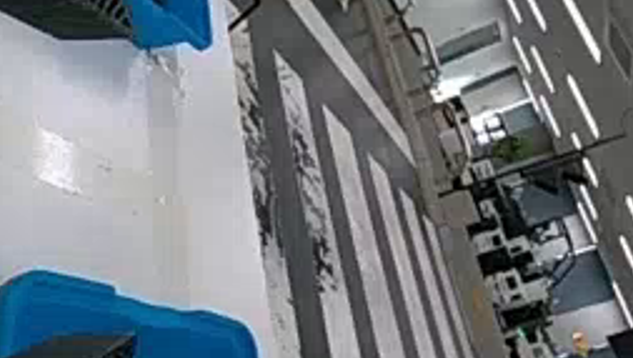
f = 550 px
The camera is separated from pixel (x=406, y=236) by 5.2 m.
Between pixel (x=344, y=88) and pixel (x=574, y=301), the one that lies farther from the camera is pixel (x=574, y=301).
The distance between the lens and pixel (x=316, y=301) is 2.7 m.
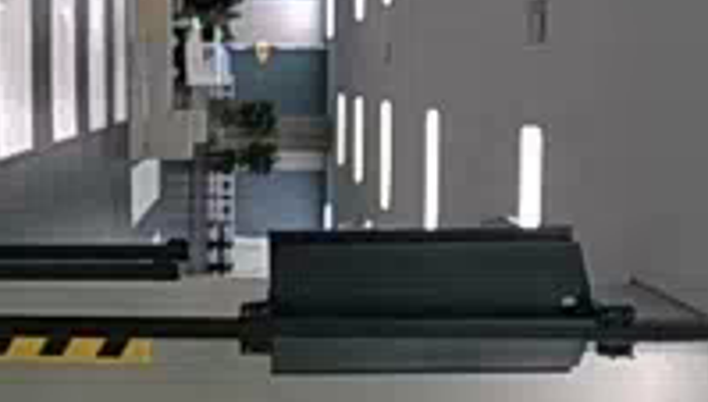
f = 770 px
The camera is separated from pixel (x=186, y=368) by 2.5 m.
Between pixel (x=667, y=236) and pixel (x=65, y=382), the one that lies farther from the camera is pixel (x=667, y=236).
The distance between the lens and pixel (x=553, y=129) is 4.3 m.
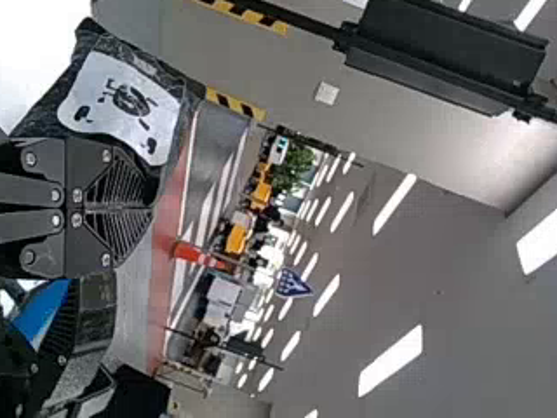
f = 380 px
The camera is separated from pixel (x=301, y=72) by 2.4 m.
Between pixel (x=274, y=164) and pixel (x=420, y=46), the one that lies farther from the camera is pixel (x=274, y=164).
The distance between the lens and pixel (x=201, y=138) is 4.5 m.
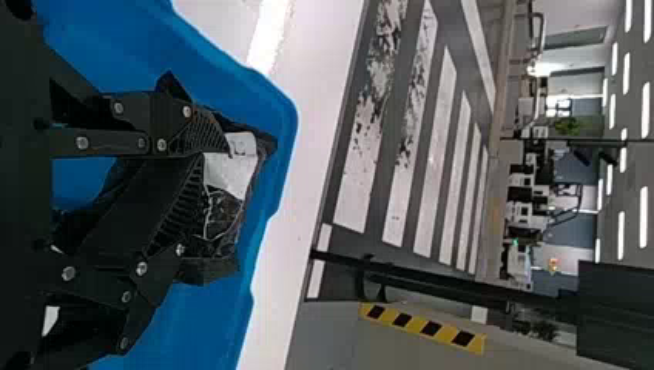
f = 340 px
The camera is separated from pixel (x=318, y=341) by 1.9 m.
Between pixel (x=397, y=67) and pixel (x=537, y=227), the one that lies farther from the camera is pixel (x=537, y=227).
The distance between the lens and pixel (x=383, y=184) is 2.5 m.
